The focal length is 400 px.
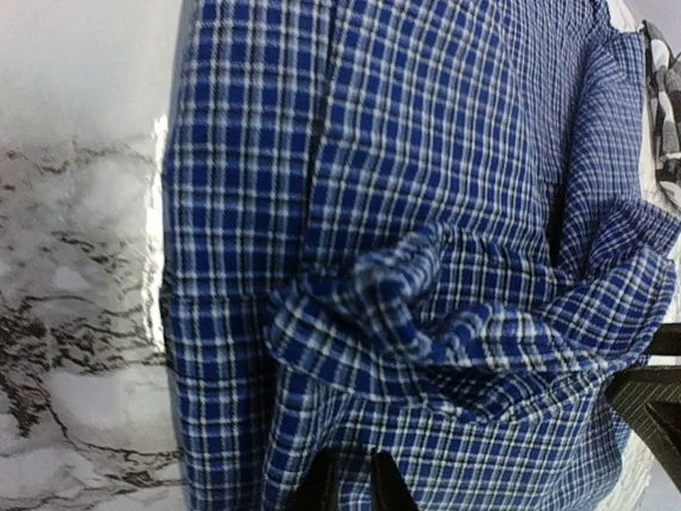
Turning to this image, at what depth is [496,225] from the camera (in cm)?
11.4

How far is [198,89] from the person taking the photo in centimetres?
7.7

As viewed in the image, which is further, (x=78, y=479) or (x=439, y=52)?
(x=439, y=52)

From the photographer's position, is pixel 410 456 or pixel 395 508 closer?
pixel 395 508

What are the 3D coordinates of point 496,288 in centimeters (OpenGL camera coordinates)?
(4.5, -0.9, -10.8)

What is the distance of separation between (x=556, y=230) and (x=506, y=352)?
0.11 m

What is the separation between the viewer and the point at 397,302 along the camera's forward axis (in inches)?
2.79

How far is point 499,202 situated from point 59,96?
0.12 m

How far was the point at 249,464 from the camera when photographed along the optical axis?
0.09 meters

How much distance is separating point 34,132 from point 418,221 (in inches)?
3.70

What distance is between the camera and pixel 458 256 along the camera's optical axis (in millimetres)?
104

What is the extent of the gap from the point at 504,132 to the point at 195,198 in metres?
0.09

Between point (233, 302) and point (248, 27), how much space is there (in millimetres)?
60

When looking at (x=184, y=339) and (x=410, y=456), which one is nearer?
(x=184, y=339)

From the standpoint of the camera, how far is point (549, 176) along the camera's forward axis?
0.546 feet

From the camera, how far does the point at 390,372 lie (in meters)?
0.08

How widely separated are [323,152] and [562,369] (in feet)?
0.26

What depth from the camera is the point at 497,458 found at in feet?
0.35

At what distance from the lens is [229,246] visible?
0.08m

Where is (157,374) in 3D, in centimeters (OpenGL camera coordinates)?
(-4.4, -2.8, -8.5)

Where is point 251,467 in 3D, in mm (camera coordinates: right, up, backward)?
(-22, -53, -88)
